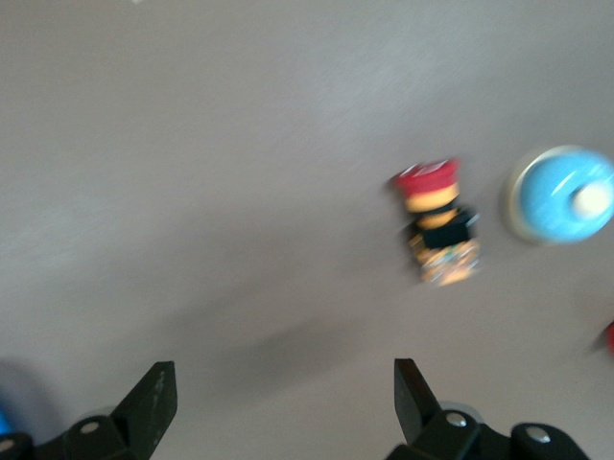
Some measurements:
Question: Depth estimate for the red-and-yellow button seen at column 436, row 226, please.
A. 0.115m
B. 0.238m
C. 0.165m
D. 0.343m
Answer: B. 0.238m

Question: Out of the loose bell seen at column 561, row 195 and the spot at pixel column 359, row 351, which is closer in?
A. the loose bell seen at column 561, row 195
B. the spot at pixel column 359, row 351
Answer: A. the loose bell seen at column 561, row 195

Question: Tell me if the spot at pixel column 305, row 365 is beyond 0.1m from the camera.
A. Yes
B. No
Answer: A. Yes

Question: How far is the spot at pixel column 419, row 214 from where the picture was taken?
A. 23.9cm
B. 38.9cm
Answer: A. 23.9cm

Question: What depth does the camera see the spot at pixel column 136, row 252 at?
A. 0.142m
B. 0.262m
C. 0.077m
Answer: B. 0.262m

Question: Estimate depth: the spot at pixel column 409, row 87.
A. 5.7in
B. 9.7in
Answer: B. 9.7in

